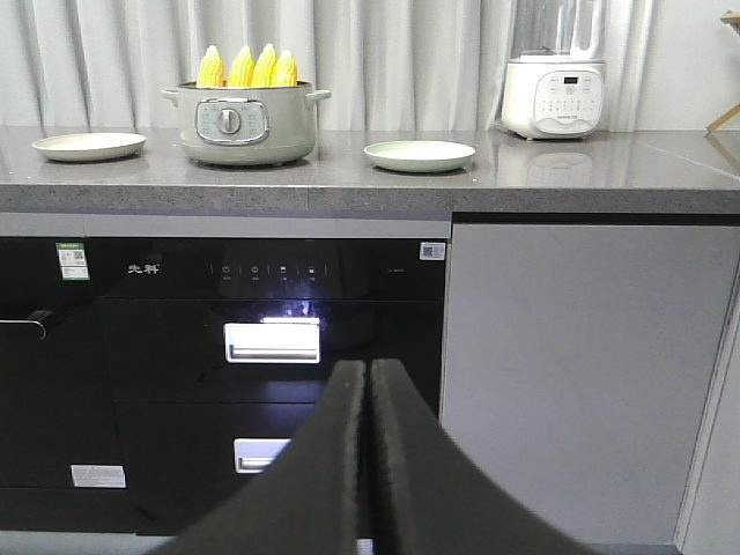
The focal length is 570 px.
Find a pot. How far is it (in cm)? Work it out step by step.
Pixel: (252, 126)
Opposite edges: (179, 123), (315, 123)
Span in pixels = 315 - 179 = 136 px
Real span ≈ 23.4 cm
Distance from the camera = focal length * real span / span in pixels = 570 * 23.4 / 136 = 98.1 cm
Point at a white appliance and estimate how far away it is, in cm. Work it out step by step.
Pixel: (553, 89)
Opposite edges: (507, 68), (604, 69)
Span in pixels = sqrt((604 - 507)^2 + (69 - 68)^2) = 97 px
Real span ≈ 20.6 cm
Distance from the camera = focal length * real span / span in pixels = 570 * 20.6 / 97 = 121.1 cm
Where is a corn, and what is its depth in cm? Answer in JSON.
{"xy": [212, 64], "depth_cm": 107.2}
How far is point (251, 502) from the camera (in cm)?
6.9
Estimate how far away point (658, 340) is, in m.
0.974
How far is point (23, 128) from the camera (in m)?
1.465
